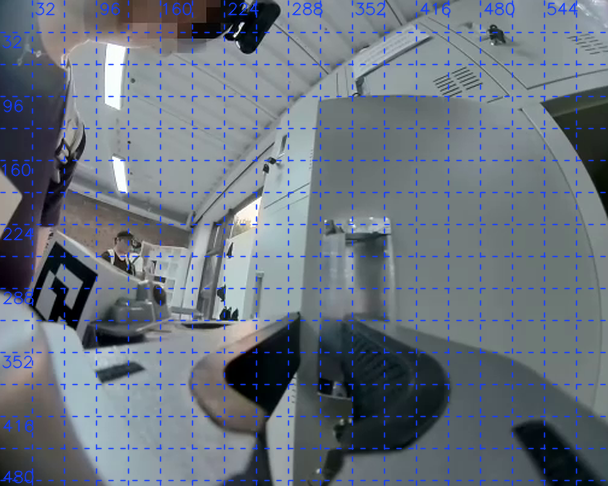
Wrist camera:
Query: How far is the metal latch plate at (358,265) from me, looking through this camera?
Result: 11.5 centimeters
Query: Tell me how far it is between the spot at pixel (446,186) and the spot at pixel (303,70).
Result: 177.0 centimeters
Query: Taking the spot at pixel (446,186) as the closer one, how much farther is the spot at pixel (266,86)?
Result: 121.9 centimeters
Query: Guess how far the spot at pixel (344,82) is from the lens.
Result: 37.9 centimeters
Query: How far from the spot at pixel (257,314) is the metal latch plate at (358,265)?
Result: 33.4 centimeters
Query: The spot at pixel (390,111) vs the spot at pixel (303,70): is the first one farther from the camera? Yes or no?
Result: no
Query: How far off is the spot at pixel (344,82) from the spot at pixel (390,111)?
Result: 41.0 centimeters
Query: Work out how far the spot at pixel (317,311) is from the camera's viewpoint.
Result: 11.5 centimeters
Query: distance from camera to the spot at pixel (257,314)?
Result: 38.6 centimeters
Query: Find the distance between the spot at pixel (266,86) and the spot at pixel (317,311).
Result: 192.7 centimeters
